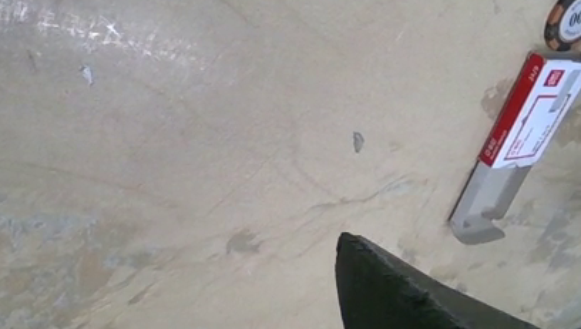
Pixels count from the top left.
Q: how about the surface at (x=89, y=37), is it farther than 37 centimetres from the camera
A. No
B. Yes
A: A. No
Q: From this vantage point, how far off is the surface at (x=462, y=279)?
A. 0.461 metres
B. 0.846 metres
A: A. 0.461 metres
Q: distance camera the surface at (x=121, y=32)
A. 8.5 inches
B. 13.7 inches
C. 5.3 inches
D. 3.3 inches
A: A. 8.5 inches
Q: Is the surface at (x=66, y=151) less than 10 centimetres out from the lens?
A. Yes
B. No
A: B. No
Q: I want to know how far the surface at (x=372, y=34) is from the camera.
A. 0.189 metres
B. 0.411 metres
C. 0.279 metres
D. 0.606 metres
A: C. 0.279 metres
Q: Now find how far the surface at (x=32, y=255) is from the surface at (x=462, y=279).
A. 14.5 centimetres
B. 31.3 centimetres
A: B. 31.3 centimetres
